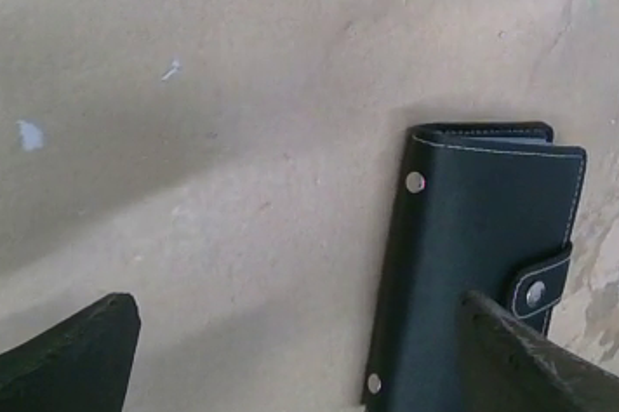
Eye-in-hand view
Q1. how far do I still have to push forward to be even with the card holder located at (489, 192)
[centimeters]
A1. 6.7 centimetres

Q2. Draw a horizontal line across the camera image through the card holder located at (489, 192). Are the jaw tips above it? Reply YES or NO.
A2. NO

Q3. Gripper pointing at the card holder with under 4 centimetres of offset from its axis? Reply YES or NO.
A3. NO

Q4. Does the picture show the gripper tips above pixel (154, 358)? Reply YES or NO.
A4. YES

